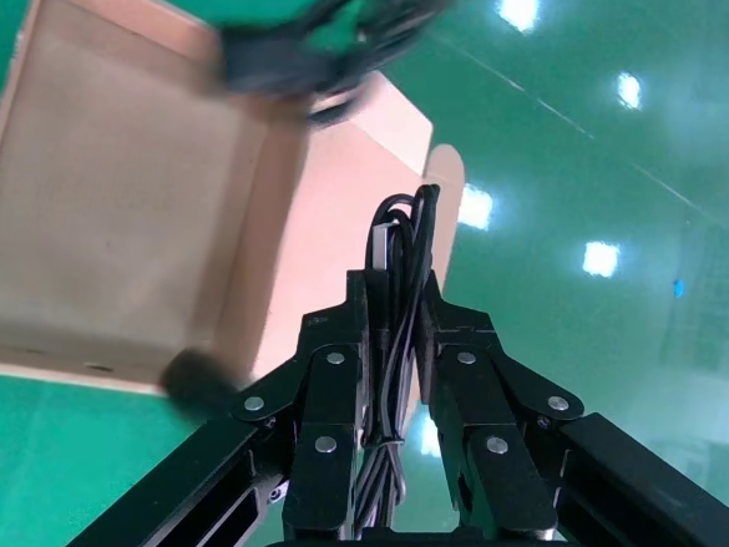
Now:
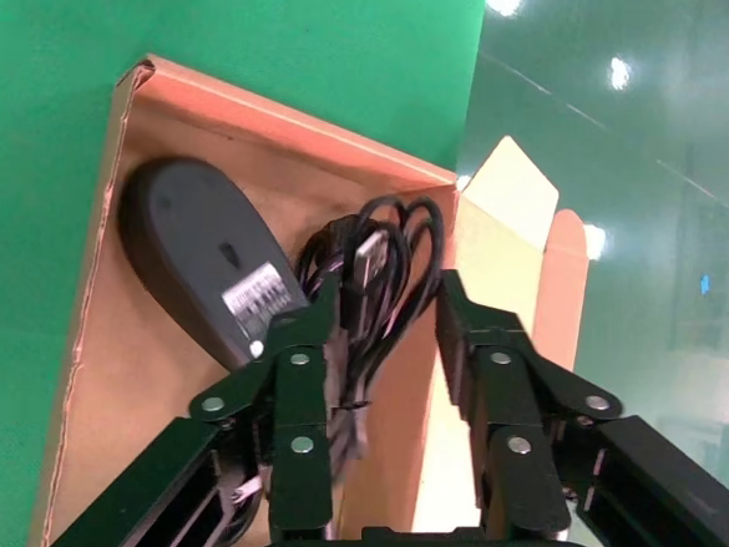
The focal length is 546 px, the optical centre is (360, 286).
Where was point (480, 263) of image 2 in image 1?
[365, 176]
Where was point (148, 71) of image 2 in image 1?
out of view
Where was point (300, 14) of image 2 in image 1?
out of view
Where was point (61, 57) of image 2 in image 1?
out of view
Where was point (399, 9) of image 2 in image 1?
out of view
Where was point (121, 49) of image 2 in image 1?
out of view
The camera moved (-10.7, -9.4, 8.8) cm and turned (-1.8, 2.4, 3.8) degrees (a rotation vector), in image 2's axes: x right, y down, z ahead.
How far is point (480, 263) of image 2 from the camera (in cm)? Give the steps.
Match in image 1: (365, 176)
Lens distortion: small
With the camera's turn undone = (365, 176) rotated by (1.8, -2.4, -3.8) degrees = (334, 159)
Parallax in x = 334 - 480 = -146 px
Pixels from centre = 334 - 360 = -26 px
Depth = (focal length · move right - pixels from centre · move ahead) / parallax = (546 · (-10.7) - (-26) · 8.8) / (-146) = (-5842.2 - (-228.8)) / (-146) = -5613.4 / (-146) = 38.4 cm
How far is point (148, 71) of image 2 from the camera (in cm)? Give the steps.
Match in image 1: out of view, so can't triangulate
Depth by eye ≈ 20.1 cm
